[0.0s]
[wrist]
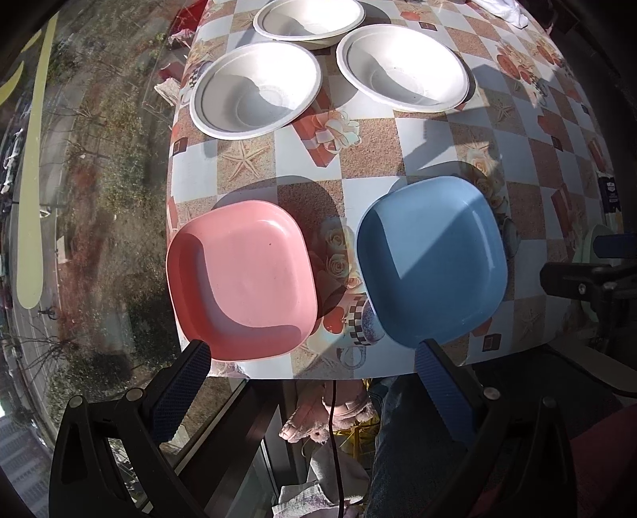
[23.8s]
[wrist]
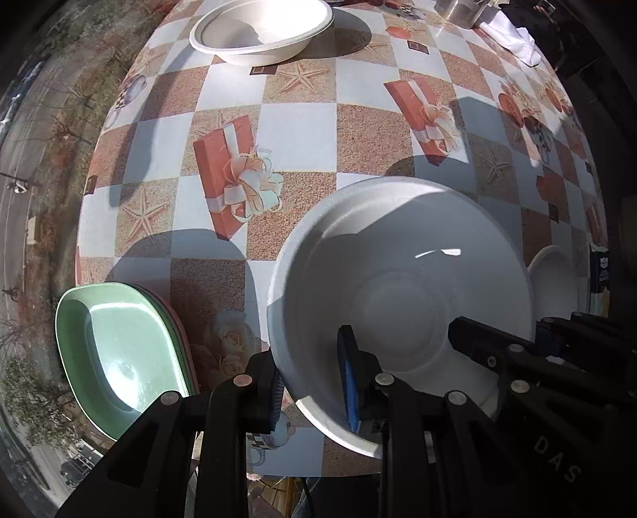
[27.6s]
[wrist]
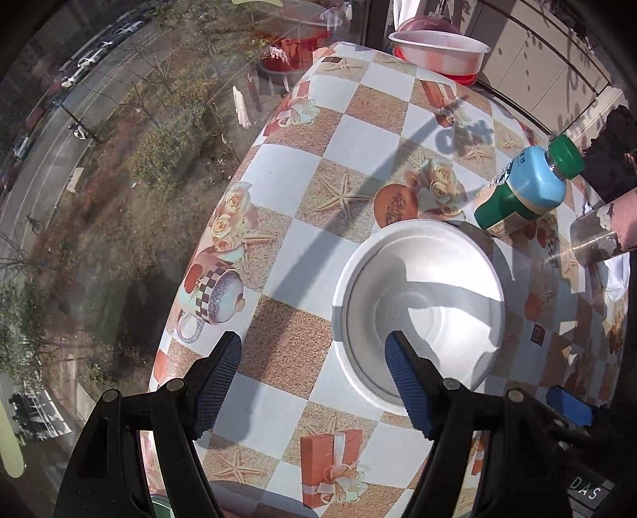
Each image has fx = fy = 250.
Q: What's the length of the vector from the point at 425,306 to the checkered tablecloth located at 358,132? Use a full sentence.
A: The point at 425,306 and the checkered tablecloth located at 358,132 sit about 0.178 m from each other.
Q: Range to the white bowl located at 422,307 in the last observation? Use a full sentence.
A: The range from the camera to the white bowl located at 422,307 in the last observation is 0.182 m.
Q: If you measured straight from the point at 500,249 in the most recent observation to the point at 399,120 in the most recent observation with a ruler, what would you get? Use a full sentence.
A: The straight-line distance between the point at 500,249 in the most recent observation and the point at 399,120 in the most recent observation is 0.174 m.
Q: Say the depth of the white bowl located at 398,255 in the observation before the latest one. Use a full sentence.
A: From the lens, the white bowl located at 398,255 in the observation before the latest one is about 0.142 m away.
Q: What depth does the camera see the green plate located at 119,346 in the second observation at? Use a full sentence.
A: The camera is separated from the green plate located at 119,346 in the second observation by 0.182 m.
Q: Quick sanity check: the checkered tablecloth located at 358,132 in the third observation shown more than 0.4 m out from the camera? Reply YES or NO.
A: NO
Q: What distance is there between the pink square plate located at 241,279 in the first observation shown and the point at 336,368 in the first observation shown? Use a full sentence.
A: The pink square plate located at 241,279 in the first observation shown and the point at 336,368 in the first observation shown sit about 0.134 m from each other.
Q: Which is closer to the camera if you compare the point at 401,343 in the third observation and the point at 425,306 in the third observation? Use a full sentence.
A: Between the point at 401,343 in the third observation and the point at 425,306 in the third observation, the lens is nearest to the point at 401,343 in the third observation.
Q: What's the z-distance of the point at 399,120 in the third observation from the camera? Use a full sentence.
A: The point at 399,120 in the third observation has a depth from the camera of 0.222 m.
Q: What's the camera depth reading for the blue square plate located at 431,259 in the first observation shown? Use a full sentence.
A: Along the camera's viewing axis, the blue square plate located at 431,259 in the first observation shown is 0.216 m out.
